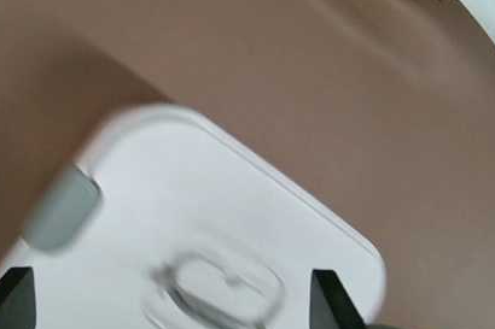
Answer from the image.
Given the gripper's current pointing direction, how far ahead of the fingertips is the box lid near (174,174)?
0.200 m.
